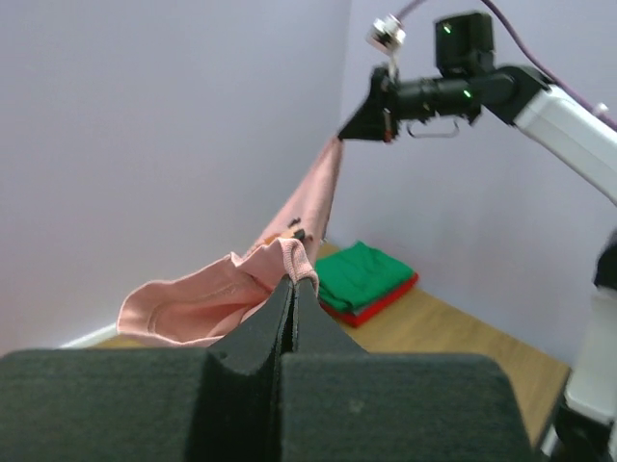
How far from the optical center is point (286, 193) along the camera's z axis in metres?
1.038

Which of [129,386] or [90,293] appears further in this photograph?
[90,293]

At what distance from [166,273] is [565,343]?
902 mm

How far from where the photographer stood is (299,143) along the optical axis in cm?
100.1

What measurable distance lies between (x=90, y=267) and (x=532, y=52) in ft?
3.130

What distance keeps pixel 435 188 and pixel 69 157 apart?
776 millimetres

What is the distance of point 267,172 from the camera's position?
0.959 meters

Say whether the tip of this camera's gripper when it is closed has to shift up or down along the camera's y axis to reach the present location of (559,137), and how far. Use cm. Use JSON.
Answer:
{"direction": "up", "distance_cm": 13.6}

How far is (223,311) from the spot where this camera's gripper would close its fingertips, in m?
0.067

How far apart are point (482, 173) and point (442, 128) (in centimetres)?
14.0

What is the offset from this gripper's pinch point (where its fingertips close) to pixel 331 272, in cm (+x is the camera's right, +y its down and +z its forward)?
(5.6, 7.4, 79.3)

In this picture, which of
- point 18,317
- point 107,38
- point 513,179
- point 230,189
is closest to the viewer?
point 107,38

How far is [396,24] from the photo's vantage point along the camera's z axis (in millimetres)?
500

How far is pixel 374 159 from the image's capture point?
3.390 ft

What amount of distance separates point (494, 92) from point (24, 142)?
0.680 metres

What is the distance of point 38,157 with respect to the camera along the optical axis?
1.950 ft

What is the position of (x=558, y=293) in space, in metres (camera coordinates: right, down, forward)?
(0.533, 0.124, 0.804)

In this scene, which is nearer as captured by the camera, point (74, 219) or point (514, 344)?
point (74, 219)

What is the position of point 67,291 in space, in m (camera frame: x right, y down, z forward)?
(-0.461, 0.105, 0.707)

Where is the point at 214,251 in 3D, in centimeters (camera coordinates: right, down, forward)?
(-23.8, 3.9, 92.9)

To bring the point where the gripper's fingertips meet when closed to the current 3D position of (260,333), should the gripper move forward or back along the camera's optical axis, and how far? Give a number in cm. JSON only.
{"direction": "back", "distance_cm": 6.1}

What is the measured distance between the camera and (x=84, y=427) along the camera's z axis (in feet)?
0.097

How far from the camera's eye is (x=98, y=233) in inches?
27.93

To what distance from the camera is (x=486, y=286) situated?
912 millimetres

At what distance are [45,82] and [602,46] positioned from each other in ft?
3.026

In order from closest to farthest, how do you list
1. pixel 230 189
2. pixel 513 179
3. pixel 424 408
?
1. pixel 424 408
2. pixel 513 179
3. pixel 230 189

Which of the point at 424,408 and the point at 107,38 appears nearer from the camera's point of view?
the point at 424,408
